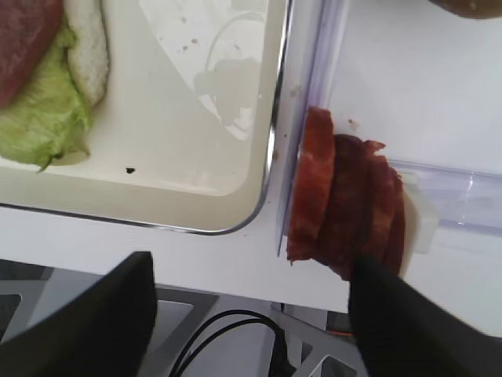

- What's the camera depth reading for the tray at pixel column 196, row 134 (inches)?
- approximately 8.0 in
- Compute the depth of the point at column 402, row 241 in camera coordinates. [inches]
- approximately 5.9 in
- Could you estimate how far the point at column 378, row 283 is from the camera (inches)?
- approximately 3.8 in
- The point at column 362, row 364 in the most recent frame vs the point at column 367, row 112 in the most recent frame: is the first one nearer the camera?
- no
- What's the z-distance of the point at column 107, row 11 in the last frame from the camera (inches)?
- approximately 7.2 in
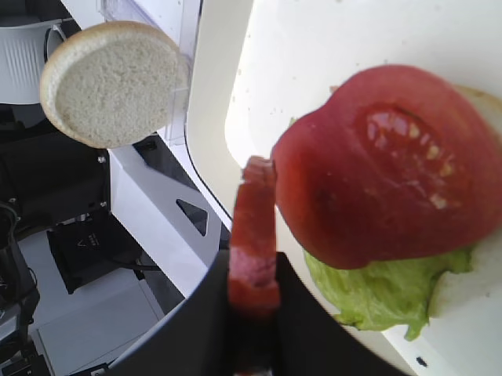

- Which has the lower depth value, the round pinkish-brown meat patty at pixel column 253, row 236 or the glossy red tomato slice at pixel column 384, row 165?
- the round pinkish-brown meat patty
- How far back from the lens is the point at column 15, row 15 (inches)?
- approximately 112.5 in
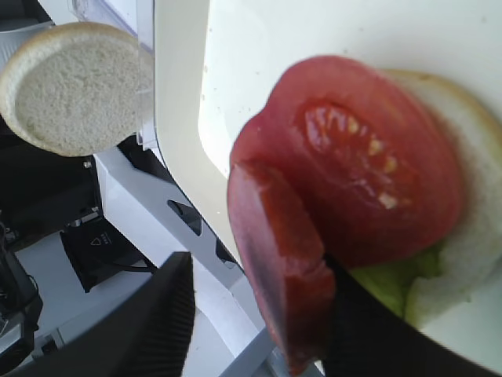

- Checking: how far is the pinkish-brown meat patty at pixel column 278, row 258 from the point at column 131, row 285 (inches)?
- approximately 125.5 in
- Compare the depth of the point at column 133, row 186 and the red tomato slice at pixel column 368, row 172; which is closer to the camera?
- the red tomato slice at pixel column 368, row 172
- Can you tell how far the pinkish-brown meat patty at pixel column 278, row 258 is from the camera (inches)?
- approximately 3.6 in
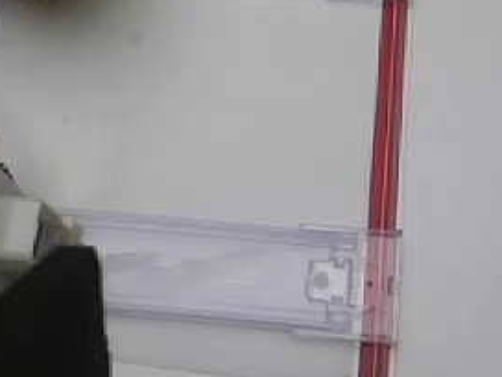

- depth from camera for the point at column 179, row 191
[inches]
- approximately 13.2 in
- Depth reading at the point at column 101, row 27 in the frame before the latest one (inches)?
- approximately 8.0 in
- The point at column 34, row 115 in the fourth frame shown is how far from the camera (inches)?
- approximately 13.7 in
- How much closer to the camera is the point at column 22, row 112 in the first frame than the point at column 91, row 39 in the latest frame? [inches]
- 6.9 in
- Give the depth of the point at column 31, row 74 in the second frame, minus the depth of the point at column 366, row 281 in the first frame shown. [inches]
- 62.9 in
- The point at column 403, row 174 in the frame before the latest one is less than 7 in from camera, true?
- yes
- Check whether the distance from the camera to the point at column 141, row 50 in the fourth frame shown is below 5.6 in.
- no
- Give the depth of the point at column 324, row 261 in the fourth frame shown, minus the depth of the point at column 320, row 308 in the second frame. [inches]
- 9.5 in
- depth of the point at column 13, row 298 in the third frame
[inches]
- approximately 18.6 in
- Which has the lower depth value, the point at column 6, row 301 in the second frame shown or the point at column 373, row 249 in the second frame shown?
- the point at column 373, row 249 in the second frame shown
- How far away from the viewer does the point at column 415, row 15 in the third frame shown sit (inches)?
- approximately 4.2 in
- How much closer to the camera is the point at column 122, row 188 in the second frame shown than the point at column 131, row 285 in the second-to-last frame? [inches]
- 102.8 in
